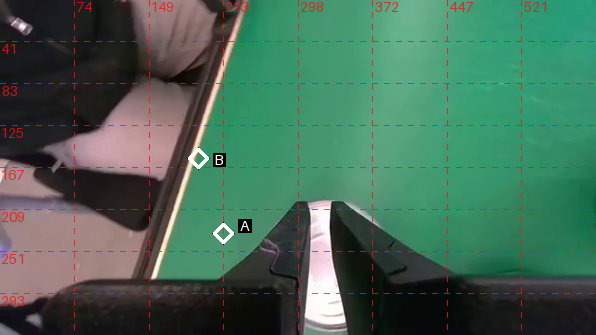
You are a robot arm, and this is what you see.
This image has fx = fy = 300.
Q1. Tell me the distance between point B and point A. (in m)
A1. 0.075 m.

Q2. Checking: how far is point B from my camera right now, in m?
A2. 0.288 m.

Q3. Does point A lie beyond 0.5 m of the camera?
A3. No.

